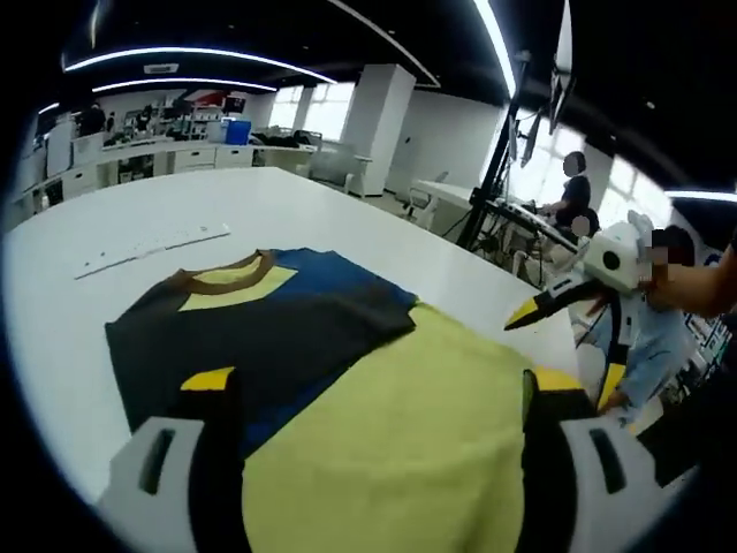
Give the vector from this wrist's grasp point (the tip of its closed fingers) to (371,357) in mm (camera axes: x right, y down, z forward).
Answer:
(-5, 29, 88)

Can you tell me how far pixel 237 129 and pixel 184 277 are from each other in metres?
2.414

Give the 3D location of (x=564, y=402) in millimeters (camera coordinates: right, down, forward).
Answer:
(70, 50, 61)

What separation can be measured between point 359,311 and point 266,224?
271mm

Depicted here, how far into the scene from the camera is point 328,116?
4916 millimetres

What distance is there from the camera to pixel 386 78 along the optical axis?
11.163 feet

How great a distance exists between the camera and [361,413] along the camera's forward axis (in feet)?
0.517

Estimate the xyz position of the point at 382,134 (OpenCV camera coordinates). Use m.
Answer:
(0.057, -2.484, 3.941)

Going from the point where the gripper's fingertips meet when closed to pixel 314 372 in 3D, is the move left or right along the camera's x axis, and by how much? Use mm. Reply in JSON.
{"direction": "left", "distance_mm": 49}

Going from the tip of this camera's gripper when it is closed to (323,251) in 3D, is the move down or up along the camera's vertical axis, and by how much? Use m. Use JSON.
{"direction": "up", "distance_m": 0.080}

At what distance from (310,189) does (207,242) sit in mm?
458

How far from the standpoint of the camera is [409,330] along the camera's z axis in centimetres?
26.1

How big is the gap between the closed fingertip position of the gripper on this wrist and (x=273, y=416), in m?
0.085

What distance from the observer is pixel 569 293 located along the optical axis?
225mm

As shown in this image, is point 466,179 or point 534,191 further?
point 466,179

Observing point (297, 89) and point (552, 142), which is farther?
point (297, 89)

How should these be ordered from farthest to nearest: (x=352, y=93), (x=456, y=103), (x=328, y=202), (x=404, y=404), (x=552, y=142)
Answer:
(x=352, y=93) → (x=456, y=103) → (x=552, y=142) → (x=328, y=202) → (x=404, y=404)

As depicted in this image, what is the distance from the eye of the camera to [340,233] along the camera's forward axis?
45.4 centimetres

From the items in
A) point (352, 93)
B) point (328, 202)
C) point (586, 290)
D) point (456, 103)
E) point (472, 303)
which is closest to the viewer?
point (586, 290)

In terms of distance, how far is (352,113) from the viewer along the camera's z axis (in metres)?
3.939

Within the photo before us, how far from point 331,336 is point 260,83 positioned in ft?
25.156

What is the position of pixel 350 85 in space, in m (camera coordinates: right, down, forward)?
(-0.687, -4.351, 4.488)

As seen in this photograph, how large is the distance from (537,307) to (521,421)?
0.441 ft

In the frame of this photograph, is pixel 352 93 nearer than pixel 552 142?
No

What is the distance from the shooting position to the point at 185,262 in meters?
0.243

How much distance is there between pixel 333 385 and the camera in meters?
0.174

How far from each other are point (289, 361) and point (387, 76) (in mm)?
4820
